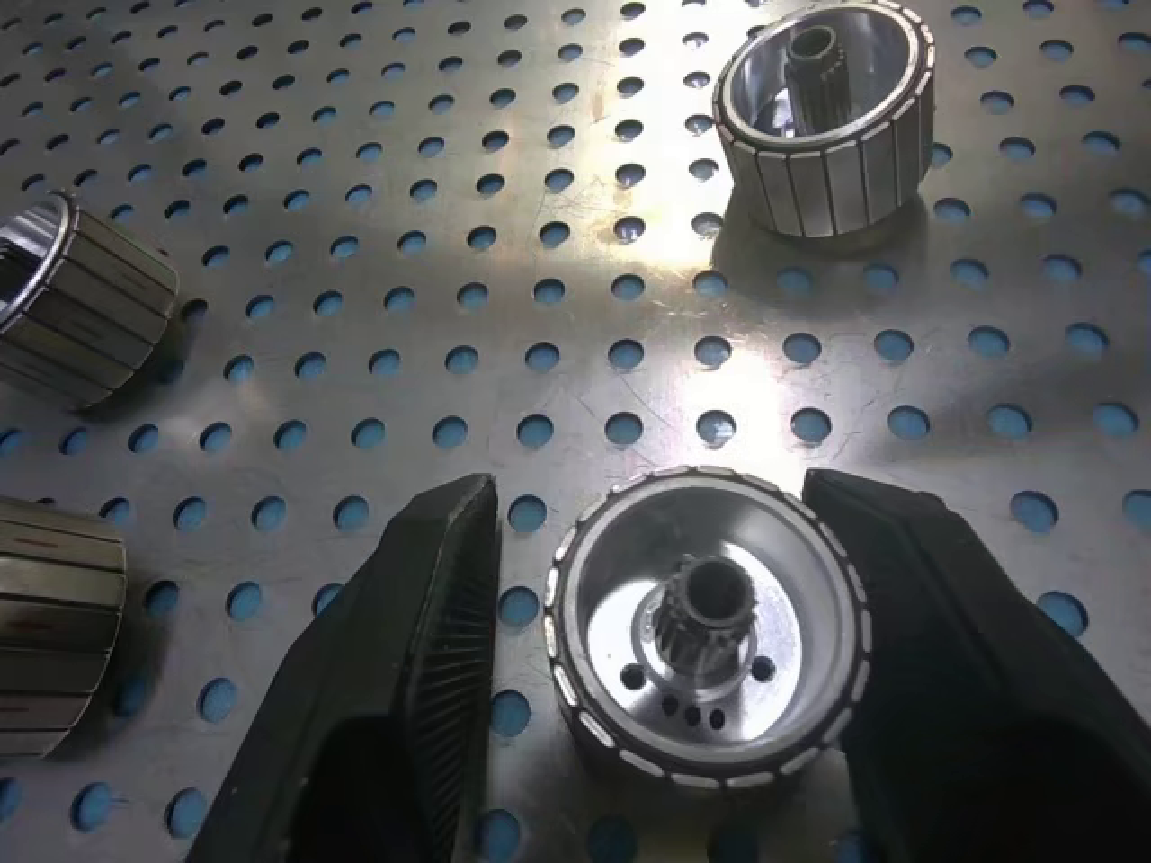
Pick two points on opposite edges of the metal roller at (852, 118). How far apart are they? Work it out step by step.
Physical span: about 3.4 cm
Opposite edges: (716, 118), (932, 118)
Span in pixels = 932 - 716 = 216 px
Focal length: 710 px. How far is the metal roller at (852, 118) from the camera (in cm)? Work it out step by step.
Distance = focal length * physical span / span in pixels = 710 * 3.4 / 216 = 11.2 cm
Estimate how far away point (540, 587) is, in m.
0.11
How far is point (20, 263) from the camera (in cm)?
12.6
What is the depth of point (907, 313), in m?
0.12
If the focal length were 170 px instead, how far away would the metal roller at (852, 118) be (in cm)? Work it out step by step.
Distance = focal length * physical span / span in pixels = 170 * 3.4 / 216 = 2.7 cm
